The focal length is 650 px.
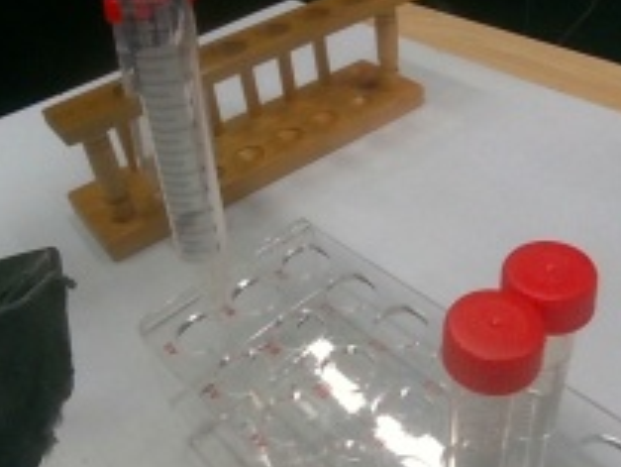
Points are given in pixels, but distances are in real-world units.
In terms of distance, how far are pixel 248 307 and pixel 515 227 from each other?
181 mm

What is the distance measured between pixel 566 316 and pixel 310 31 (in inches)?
11.12

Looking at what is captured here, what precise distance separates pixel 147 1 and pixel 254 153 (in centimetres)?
26.5

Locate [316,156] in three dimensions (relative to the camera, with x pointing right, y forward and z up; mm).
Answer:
(4, 419, 50)

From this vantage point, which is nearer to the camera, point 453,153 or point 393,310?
point 393,310

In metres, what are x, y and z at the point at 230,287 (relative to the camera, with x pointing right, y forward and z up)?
(-0.029, 0.235, -0.019)

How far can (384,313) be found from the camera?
217mm

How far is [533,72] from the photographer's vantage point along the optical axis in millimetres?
515

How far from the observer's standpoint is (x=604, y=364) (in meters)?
0.272

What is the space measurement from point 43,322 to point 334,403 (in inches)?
4.87

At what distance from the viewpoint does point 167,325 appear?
8.79 inches

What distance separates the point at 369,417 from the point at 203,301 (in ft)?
0.251

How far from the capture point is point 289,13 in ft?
1.290

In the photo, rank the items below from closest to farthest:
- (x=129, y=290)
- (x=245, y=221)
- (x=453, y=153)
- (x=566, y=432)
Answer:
(x=566, y=432) → (x=129, y=290) → (x=245, y=221) → (x=453, y=153)

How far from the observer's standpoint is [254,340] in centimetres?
21.4

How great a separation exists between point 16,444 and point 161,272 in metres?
0.284

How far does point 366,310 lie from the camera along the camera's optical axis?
8.63 inches

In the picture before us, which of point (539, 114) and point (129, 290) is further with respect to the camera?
point (539, 114)

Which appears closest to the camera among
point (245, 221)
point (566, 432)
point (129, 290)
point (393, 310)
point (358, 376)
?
point (566, 432)

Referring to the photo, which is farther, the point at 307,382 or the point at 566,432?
the point at 307,382

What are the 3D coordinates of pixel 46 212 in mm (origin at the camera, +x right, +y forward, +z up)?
(-169, 413, 13)

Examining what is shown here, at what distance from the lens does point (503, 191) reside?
0.371 m

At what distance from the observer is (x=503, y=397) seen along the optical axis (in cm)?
13.3
